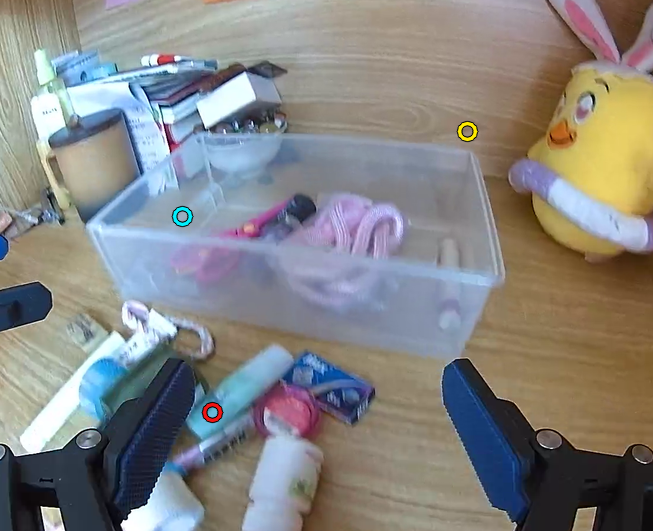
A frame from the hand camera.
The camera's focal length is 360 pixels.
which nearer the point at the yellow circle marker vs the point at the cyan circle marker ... point at the cyan circle marker
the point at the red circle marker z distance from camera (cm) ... 17.9
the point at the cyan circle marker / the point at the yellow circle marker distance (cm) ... 31.8
